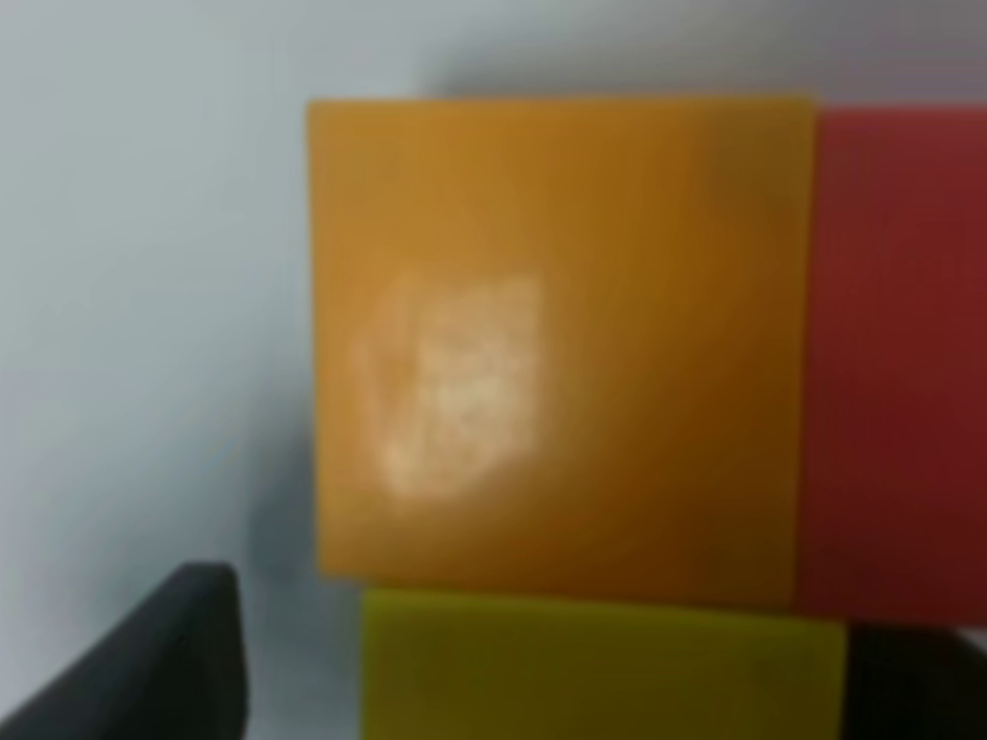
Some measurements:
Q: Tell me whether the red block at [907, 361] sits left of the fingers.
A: No
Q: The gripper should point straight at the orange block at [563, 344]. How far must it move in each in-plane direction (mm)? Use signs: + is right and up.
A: 6, 38
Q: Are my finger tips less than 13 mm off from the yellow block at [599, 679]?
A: No
